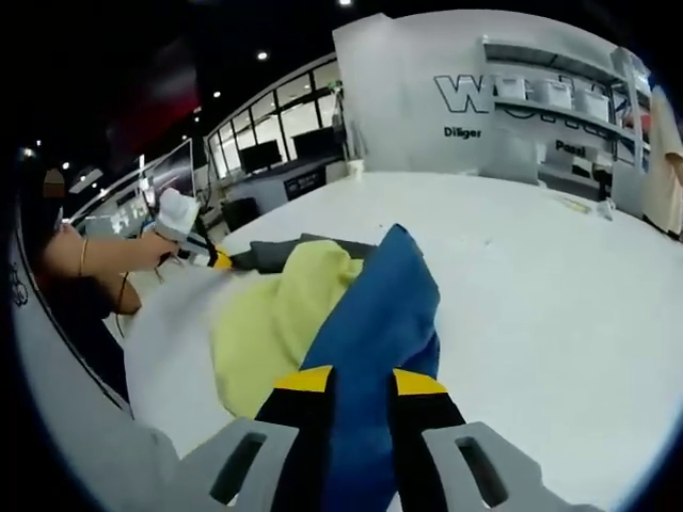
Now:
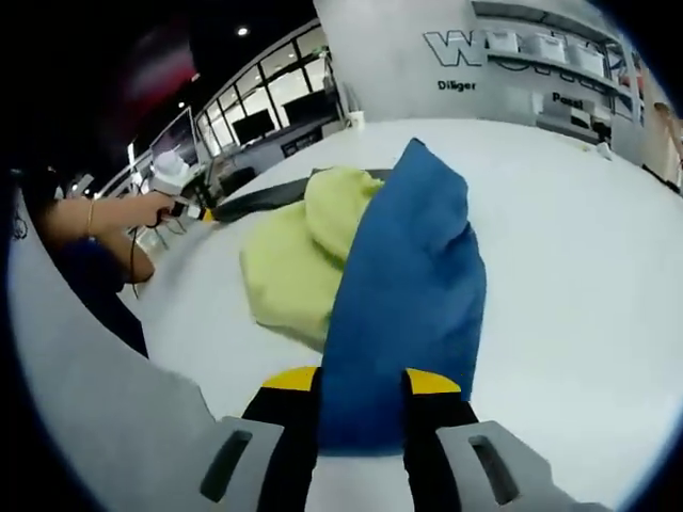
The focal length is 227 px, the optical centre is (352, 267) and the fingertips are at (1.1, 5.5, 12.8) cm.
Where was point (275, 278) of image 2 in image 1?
[239, 370]
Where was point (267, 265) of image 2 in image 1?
[235, 351]
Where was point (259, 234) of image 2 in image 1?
[235, 310]
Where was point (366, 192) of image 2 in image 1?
[343, 279]
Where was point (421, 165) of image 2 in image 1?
[396, 260]
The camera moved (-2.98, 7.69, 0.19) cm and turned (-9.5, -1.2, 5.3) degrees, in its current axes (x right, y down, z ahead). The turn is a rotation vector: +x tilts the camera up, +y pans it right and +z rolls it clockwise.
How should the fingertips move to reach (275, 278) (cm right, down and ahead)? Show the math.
In image 1: (239, 370)
Lens distortion: too large to triangulate
Estimated depth: about 23.2 cm
Right of the camera: about -8.2 cm
Down from the camera: about 1.3 cm
From the fingertips = (right, down, depth) - fingertips = (-8.2, 1.3, 23.2) - (1.1, 5.5, 12.8) = (-9.3, -4.2, 10.4) cm
Between the fingers? no
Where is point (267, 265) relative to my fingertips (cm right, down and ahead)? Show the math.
In image 1: (235, 351)
Lens distortion: too large to triangulate
Estimated depth: about 24.7 cm
Right of the camera: about -9.8 cm
Down from the camera: about -0.2 cm
From the fingertips = (right, down, depth) - fingertips = (-9.8, -0.2, 24.7) - (1.1, 5.5, 12.8) = (-10.9, -5.7, 11.9) cm
Between the fingers? no
